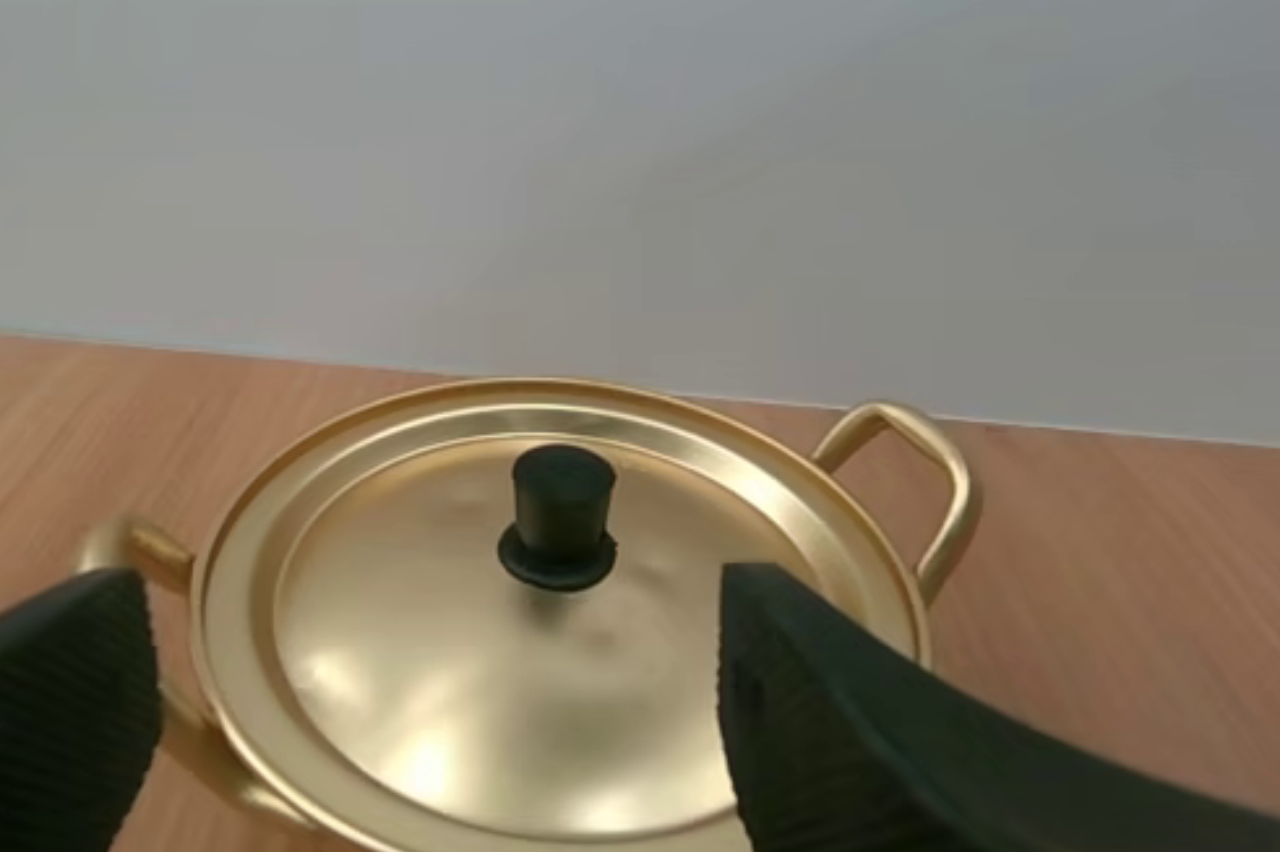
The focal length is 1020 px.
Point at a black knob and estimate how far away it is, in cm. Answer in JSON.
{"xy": [561, 514], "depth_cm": 21.9}
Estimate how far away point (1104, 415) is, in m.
0.45
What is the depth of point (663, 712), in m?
0.20
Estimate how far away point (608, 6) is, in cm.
36.6
